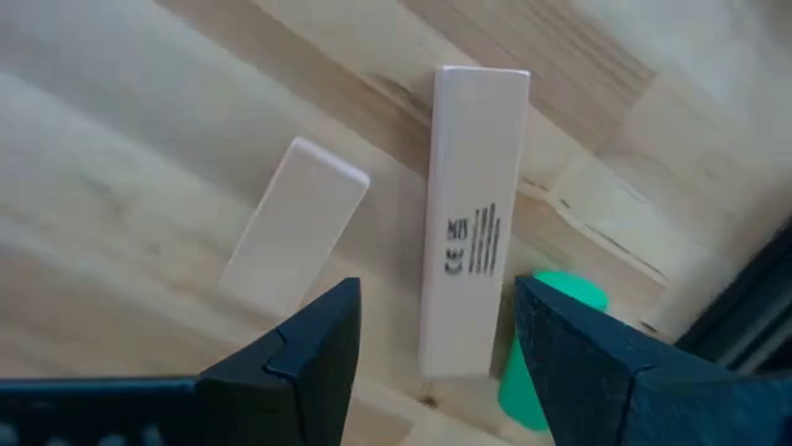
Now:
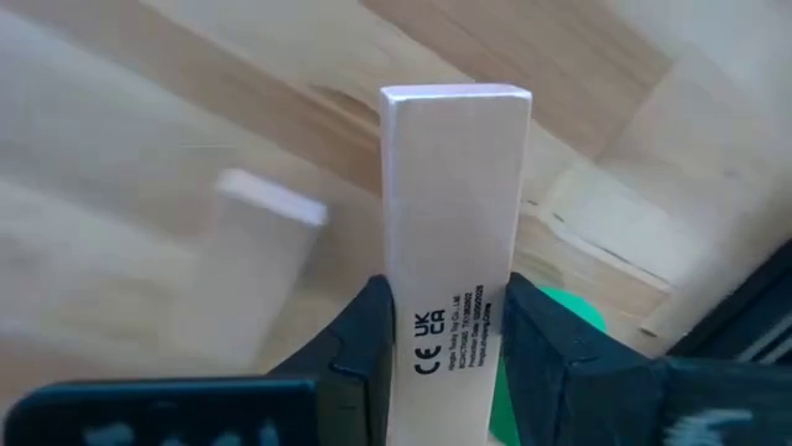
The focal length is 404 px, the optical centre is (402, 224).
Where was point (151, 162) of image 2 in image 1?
[234, 126]
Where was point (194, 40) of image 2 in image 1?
[284, 31]
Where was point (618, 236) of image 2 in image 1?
[617, 225]
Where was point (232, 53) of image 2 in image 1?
[310, 43]
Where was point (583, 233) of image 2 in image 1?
[586, 220]
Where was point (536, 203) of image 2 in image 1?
[546, 189]
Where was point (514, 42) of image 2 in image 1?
[528, 49]
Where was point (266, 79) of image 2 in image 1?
[334, 65]
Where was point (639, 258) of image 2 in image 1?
[637, 249]
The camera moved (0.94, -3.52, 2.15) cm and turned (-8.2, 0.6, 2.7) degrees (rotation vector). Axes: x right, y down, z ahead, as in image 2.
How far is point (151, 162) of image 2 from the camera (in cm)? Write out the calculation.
Match in image 1: (234, 126)
Lens distortion: small
Without the rotation = (234, 126) rotated by (8.2, -0.6, -2.7) degrees = (215, 70)
Shift in y = 70 - 162 = -92 px
Pixels from centre = 70 - 224 = -154 px
Depth = (focal length * move down - pixels from centre * move ahead) / shift = (404 * (-3.52) - (-154) * 2.15) / (-92) = (-1422.08 - (-331.1)) / (-92) = -1090.98 / (-92) = 11.9 cm
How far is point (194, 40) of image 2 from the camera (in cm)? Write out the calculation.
Match in image 1: (284, 31)
Lens distortion: small
Without the rotation = (284, 31) rotated by (8.2, -0.6, -2.7) degrees = (258, -40)
Shift in y = -40 - 40 = -80 px
Pixels from centre = -40 - 224 = -264 px
Depth = (focal length * move down - pixels from centre * move ahead) / shift = (404 * (-3.52) - (-264) * 2.15) / (-80) = (-1422.08 - (-567.6)) / (-80) = -854.48 / (-80) = 10.7 cm
